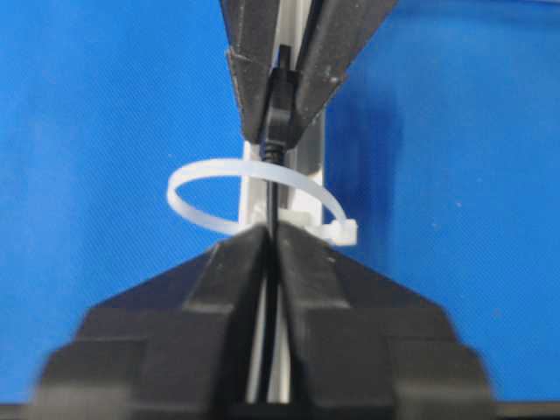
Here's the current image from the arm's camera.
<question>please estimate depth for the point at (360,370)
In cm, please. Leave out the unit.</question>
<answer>7.8</answer>
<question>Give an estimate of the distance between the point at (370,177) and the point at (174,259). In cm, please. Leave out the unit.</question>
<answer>8.7</answer>
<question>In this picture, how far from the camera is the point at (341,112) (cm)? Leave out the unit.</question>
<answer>24.8</answer>
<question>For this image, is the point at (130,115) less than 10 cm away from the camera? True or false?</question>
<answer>false</answer>
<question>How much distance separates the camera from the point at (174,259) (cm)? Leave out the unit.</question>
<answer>21.8</answer>
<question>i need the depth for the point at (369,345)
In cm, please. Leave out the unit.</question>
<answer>8.1</answer>
